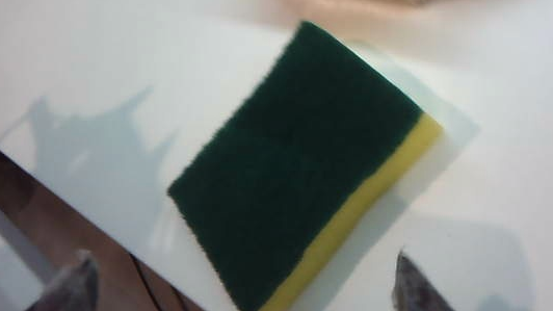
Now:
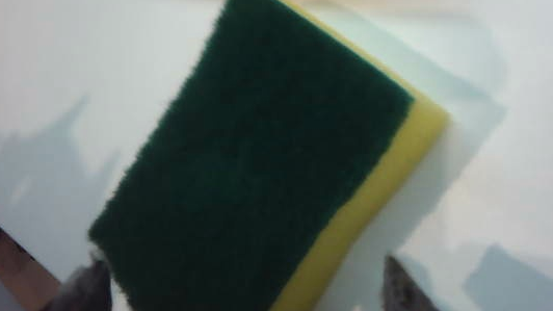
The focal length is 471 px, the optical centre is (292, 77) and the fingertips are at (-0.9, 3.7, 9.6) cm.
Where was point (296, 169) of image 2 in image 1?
[336, 152]
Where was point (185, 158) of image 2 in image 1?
[253, 139]
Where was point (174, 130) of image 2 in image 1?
[244, 120]
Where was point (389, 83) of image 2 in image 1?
[407, 101]
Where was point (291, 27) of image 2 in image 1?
[343, 57]
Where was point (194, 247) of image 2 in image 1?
[255, 202]
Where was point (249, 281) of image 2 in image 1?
[296, 226]
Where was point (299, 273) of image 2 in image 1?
[332, 222]
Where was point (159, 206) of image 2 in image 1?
[229, 172]
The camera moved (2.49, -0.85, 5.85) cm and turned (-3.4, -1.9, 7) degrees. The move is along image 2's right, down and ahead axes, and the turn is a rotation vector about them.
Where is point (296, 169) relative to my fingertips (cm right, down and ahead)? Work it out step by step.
Match in image 1: (336, 152)
Lens distortion: small
Corrected for the turn = (336, 152) rotated by (3.4, 1.9, -7) degrees = (358, 117)
Shift in x = 358 - 296 = 62 px
Pixels from centre = 358 - 292 = 66 px
Depth = (focal length * move right - pixels from centre * move ahead) / shift = (471 * 2.49 - 66 * 5.85) / 62 = (1172.79 - 386.1) / 62 = 786.69 / 62 = 12.7 cm
Right of the camera = (x - centre x) * depth / focal length = (296 - 292) * 12.7 / 471 = 0.1 cm
Down from the camera = (y - centre y) * depth / focal length = (169 - 77) * 12.7 / 471 = 2.5 cm
From the fingertips = (right, down, depth) - fingertips = (0.1, 2.5, 12.7) - (-0.9, 3.7, 9.6) = (1.0, -1.2, 3.1) cm
If I closed now, would that point be between the fingertips? no
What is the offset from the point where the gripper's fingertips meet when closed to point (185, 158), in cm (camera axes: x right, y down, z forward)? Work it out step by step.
Match in image 1: (253, 139)
Lens distortion: small
Corrected for the turn = (253, 139) rotated by (3.4, 1.9, -7) degrees = (275, 114)
Shift in x = 275 - 185 = 90 px
Pixels from centre = 275 - 292 = -17 px
Depth = (focal length * move right - pixels from centre * move ahead) / shift = (471 * 2.49 - (-17) * 5.85) / 90 = (1172.79 - (-99.45)) / 90 = 1272.24 / 90 = 14.1 cm
Right of the camera = (x - centre x) * depth / focal length = (185 - 292) * 14.1 / 471 = -3.2 cm
Down from the camera = (y - centre y) * depth / focal length = (158 - 77) * 14.1 / 471 = 2.4 cm
From the fingertips = (right, down, depth) - fingertips = (-3.2, 2.4, 14.1) - (-0.9, 3.7, 9.6) = (-2.3, -1.3, 4.5) cm
If I closed now, would that point be between the fingertips? no
